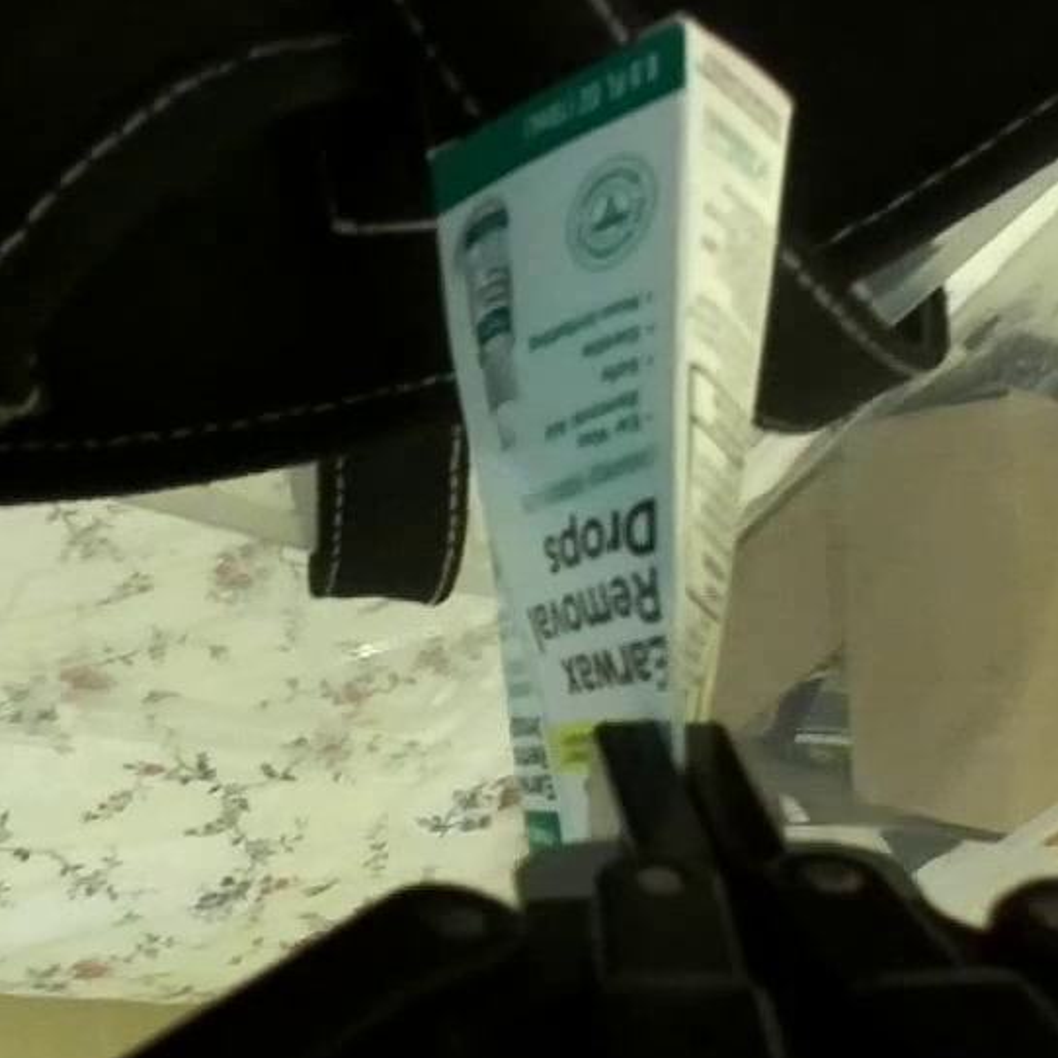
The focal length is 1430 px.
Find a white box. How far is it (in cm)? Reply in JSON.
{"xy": [592, 383], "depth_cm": 16.6}
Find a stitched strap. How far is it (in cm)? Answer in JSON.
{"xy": [389, 518], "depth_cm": 30.3}
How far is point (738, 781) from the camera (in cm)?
14.9
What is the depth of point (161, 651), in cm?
72.7
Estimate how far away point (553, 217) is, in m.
0.169
